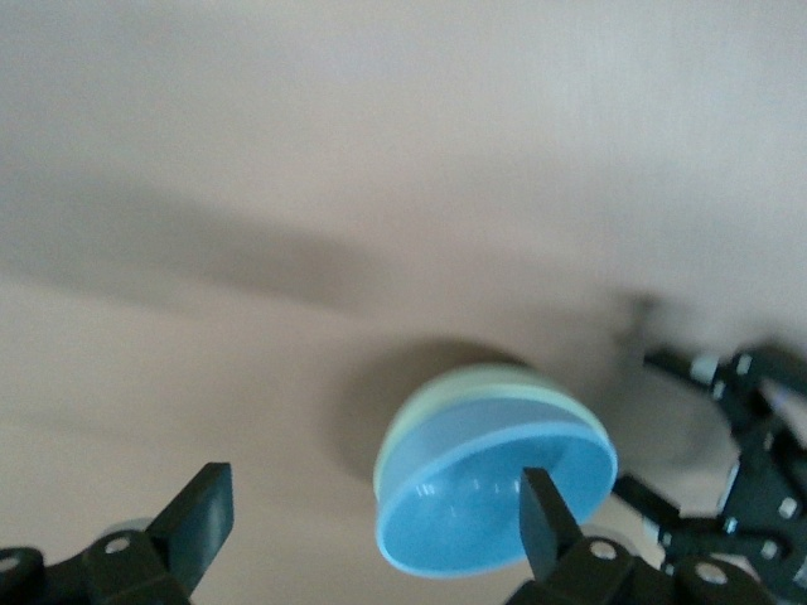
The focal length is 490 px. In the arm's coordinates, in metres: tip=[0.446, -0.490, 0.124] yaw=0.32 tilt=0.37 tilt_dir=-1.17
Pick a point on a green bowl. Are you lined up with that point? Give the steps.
Green bowl: pixel (467, 385)
Spot straight below the gripper: (381, 316)
Offset right in the picture ≈ 0.045 m
Offset up in the picture ≈ -0.026 m
Picture right, in the arm's axes = (cos(yaw), sin(yaw)) = (cos(0.32), sin(0.32)) = (0.949, 0.315)
Picture up, in the arm's axes = (-sin(yaw), cos(yaw)) = (-0.315, 0.949)
Move = offset right * picture right + offset up * picture up = 0.045 * (0.949, 0.315) + (-0.026) * (-0.315, 0.949) = (0.051, -0.010) m
Goal = tip + move = (0.446, -0.490) + (0.051, -0.010) = (0.497, -0.500) m
Distance to move = sqrt(0.051^2 + (-0.010)^2) = 0.052 m
Lined up (within 0.02 m)? 0.052 >= 0.02, so no
